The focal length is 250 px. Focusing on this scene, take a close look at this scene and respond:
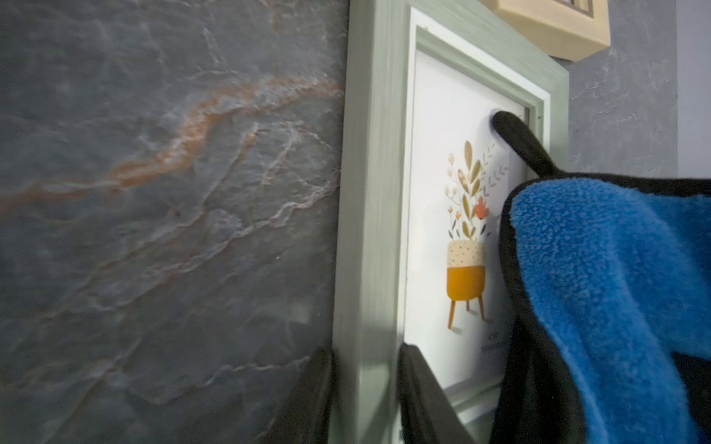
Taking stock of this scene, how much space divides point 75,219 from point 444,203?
11.9 centimetres

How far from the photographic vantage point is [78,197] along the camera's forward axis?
62mm

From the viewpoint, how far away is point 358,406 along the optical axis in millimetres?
78

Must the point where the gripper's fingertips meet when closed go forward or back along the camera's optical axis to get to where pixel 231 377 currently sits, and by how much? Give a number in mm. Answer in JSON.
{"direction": "back", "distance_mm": 18}

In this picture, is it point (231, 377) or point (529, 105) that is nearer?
point (231, 377)

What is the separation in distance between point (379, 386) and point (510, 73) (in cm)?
14.2

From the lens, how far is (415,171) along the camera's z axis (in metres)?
0.102

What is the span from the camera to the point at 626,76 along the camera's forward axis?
8.13 inches

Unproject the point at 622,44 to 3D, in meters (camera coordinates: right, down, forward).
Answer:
(0.218, -0.133, 0.202)

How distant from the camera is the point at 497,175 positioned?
12.7cm

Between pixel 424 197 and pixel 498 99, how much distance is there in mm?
70

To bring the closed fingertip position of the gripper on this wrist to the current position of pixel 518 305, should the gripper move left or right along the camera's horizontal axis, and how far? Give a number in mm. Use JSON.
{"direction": "right", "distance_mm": 68}

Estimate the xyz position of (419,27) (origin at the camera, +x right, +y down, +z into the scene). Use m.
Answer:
(0.024, -0.068, 0.094)

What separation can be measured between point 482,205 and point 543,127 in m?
0.061

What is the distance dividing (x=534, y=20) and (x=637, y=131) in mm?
190

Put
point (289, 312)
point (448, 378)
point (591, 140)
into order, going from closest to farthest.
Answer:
point (289, 312) < point (448, 378) < point (591, 140)

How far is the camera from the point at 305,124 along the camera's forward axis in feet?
0.287

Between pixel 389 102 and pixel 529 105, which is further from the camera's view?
pixel 529 105

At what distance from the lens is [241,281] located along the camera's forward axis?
0.258 feet

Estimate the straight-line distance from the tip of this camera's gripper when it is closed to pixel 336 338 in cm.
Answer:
1.6

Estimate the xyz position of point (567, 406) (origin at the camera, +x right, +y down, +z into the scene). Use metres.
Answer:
(0.075, 0.061, 0.087)

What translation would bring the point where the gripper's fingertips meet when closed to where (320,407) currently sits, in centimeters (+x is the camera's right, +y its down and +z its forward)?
(-1.0, -0.1, -2.6)

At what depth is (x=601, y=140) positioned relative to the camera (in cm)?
18.9

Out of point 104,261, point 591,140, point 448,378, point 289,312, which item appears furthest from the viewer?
point 591,140

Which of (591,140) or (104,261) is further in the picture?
(591,140)

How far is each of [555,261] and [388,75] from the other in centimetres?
9.4

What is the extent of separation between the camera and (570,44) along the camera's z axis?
0.146 m
